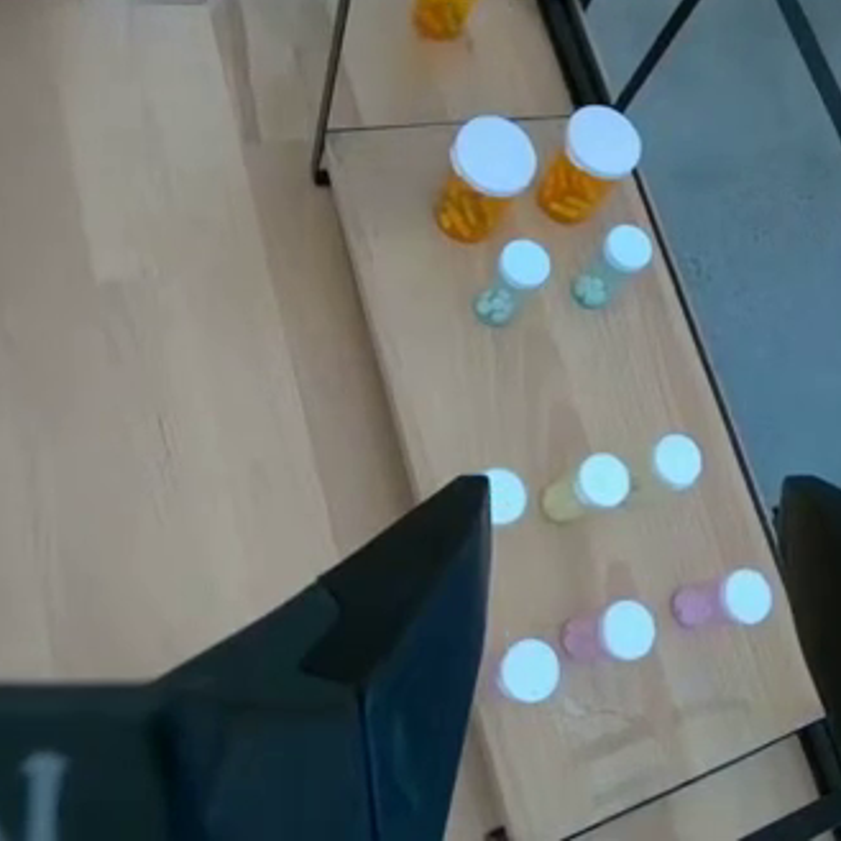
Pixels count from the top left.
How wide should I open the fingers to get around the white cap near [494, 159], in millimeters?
about 46 mm
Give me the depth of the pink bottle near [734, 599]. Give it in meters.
about 0.404 m
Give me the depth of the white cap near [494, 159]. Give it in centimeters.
about 43.7 cm
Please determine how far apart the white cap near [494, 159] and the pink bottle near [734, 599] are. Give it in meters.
about 0.256 m
